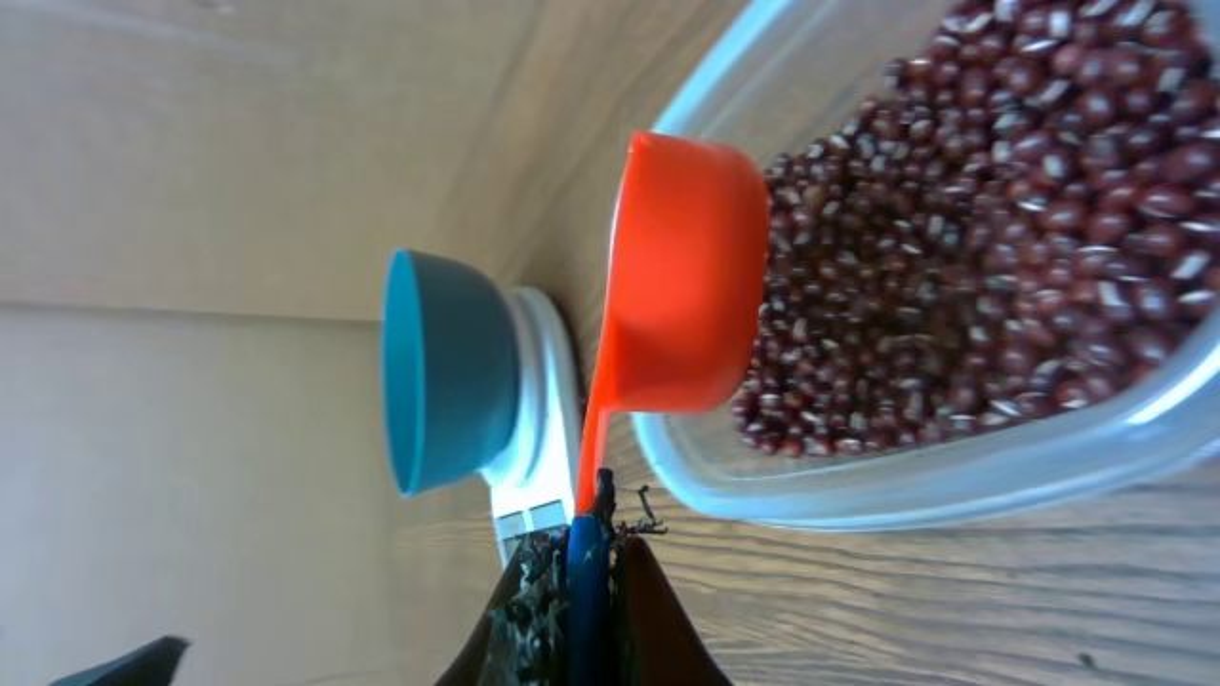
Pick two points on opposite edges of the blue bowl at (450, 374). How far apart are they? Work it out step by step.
Physical size: about 13.8 cm
Opposite edges: (450, 260), (450, 481)
Apparent size = 481 - 260 = 221 px
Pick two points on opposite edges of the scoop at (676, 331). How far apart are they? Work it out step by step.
Physical size: about 2.9 cm
Opposite edges: (603, 321), (752, 343)
Apparent size = sqrt((752 - 603)^2 + (343 - 321)^2) = 151 px
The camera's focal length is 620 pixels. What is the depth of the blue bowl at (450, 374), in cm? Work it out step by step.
Depth = focal length * physical size / apparent size = 620 * 13.8 / 221 = 38.7 cm
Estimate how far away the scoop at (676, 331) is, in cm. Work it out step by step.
Depth = focal length * physical size / apparent size = 620 * 2.9 / 151 = 11.9 cm
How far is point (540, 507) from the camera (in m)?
0.41
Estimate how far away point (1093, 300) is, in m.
0.11
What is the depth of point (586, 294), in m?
0.40
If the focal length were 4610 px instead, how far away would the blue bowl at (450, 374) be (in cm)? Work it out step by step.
Depth = focal length * physical size / apparent size = 4610 * 13.8 / 221 = 287.9 cm
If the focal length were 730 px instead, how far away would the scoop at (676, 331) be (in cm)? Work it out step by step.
Depth = focal length * physical size / apparent size = 730 * 2.9 / 151 = 14.0 cm
